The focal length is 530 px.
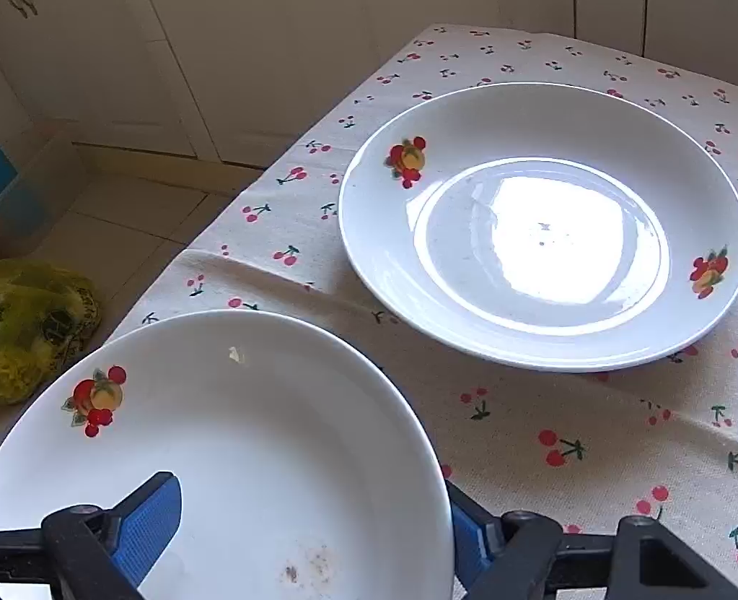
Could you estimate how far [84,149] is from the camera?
4.504ft

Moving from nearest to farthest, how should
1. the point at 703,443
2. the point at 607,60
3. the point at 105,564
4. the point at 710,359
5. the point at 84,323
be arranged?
the point at 105,564 → the point at 703,443 → the point at 710,359 → the point at 607,60 → the point at 84,323

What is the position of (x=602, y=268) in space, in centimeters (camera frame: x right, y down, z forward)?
(10.2, -1.6, 21.8)

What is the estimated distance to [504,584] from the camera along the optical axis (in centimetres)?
6.7

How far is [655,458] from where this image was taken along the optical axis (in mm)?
162

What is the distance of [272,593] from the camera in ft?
0.42

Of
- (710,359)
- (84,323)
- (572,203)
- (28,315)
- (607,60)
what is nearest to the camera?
(710,359)

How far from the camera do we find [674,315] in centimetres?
17.9

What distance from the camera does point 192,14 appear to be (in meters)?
0.82

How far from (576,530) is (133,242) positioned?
123.1 centimetres

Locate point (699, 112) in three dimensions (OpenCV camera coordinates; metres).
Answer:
(0.215, -0.126, 0.285)

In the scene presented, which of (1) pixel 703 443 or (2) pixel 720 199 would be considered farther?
(2) pixel 720 199

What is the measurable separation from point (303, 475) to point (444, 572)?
58 millimetres

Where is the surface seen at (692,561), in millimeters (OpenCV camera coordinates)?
(55, 40, 69)

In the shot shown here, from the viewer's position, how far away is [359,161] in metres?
0.24

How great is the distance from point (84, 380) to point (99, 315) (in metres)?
0.96

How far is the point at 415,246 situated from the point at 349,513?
0.13 m

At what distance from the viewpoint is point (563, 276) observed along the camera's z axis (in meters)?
0.22

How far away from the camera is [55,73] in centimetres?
114.8

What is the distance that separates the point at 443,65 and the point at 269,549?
33.3 centimetres

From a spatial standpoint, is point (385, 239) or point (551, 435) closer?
point (551, 435)

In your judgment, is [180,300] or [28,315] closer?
[180,300]

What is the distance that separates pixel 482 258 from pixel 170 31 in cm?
91.1
